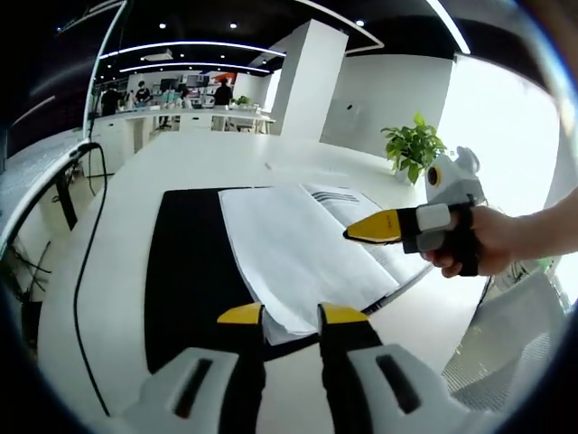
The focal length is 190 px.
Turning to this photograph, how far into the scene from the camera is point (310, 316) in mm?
171

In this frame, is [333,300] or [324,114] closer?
[333,300]

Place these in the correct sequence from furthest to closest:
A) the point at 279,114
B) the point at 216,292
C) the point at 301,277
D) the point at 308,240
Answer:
the point at 279,114
the point at 308,240
the point at 301,277
the point at 216,292

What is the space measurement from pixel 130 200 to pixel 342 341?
0.39 m

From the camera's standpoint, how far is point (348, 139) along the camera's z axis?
124.96 inches

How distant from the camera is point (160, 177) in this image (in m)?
0.35

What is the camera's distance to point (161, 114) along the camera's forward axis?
5.479 ft

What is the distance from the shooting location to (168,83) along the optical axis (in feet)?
11.38

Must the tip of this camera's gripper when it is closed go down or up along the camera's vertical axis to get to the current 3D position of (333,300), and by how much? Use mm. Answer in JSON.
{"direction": "down", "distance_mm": 34}

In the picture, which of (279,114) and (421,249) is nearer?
(421,249)

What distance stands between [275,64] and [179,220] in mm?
7213

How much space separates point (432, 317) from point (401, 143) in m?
0.85

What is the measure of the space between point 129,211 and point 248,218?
0.711 ft

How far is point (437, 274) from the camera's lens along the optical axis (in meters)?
0.27

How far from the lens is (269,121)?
2299mm

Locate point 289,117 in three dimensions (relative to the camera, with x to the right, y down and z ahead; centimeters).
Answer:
(-3.4, -150.5, 259.3)

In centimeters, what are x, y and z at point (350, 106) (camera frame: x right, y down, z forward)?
(107.0, -199.9, 290.3)

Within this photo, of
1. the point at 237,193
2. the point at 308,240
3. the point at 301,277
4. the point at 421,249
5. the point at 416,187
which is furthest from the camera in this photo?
the point at 416,187

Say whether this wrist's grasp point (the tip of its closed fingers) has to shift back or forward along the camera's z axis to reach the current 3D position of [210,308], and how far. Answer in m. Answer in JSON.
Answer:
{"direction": "forward", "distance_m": 0.041}

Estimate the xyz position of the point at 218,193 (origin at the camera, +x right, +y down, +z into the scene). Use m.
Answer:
(-0.141, -0.044, 0.343)

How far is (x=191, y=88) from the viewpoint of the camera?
3.50m

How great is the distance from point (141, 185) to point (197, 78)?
16.634ft

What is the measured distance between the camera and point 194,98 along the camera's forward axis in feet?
11.28

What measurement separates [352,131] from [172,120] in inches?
172.52

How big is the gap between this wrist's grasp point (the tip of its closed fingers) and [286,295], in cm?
7.8

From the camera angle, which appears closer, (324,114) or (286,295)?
(286,295)

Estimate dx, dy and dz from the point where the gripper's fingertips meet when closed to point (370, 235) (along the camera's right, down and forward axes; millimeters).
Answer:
(66, -42, 42)
